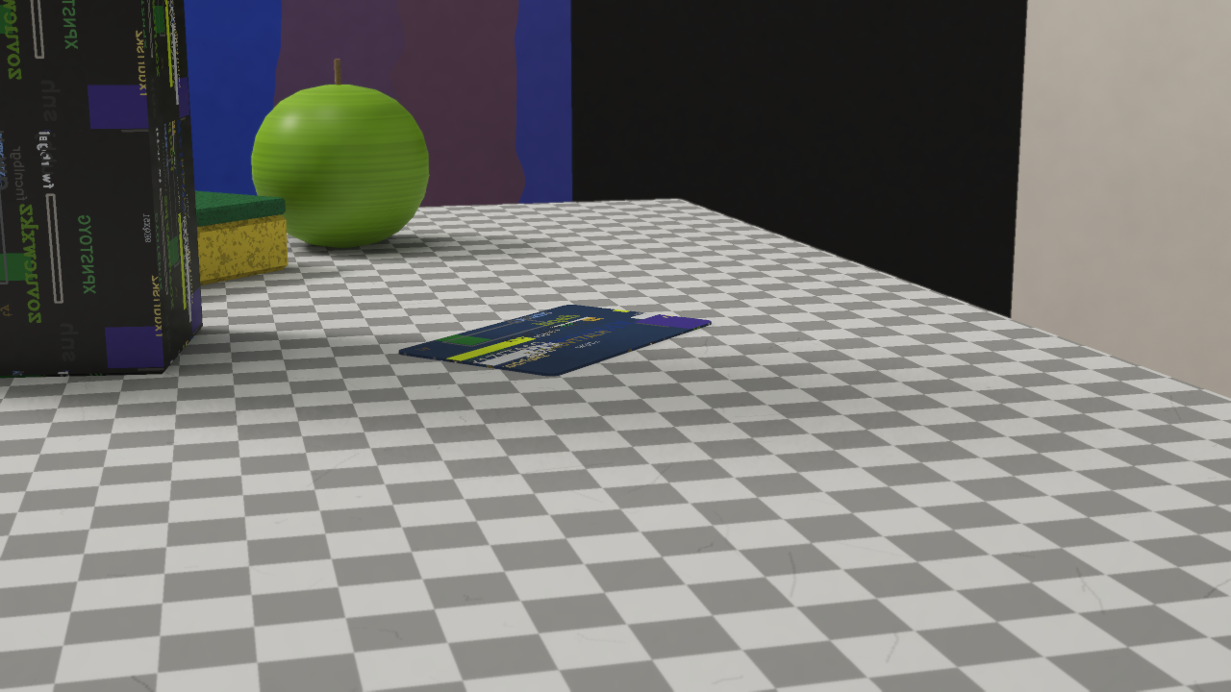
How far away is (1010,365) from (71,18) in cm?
25.6

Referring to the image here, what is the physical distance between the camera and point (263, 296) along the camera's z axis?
0.511m

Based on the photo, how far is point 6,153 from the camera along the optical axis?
38.1cm

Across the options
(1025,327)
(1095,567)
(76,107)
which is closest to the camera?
(1095,567)

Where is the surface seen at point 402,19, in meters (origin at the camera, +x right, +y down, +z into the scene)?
(-0.145, -0.222, 1.033)

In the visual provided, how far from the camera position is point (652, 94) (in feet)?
13.440

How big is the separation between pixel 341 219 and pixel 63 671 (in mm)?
394

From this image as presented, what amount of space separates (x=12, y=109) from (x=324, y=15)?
0.663 metres

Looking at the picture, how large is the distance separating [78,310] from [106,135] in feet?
0.150

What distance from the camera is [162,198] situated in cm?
39.8

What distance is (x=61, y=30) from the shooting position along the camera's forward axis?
37.6 cm

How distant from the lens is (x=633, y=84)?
4.121 metres

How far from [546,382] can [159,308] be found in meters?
0.102

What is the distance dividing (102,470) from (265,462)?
33 mm

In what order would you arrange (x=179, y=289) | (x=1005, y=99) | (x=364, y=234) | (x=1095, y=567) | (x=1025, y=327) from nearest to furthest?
(x=1095, y=567)
(x=179, y=289)
(x=1025, y=327)
(x=364, y=234)
(x=1005, y=99)

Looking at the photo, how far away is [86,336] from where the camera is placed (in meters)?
0.392

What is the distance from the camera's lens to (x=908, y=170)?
3.772 m

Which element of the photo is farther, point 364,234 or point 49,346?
point 364,234

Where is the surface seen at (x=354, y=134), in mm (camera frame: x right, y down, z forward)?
(-101, -82, 588)

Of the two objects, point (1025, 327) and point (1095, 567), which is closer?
point (1095, 567)

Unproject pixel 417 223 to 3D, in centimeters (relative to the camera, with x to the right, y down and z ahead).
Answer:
(-9.1, -5.6, 70.0)

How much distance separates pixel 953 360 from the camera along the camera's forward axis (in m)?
0.411
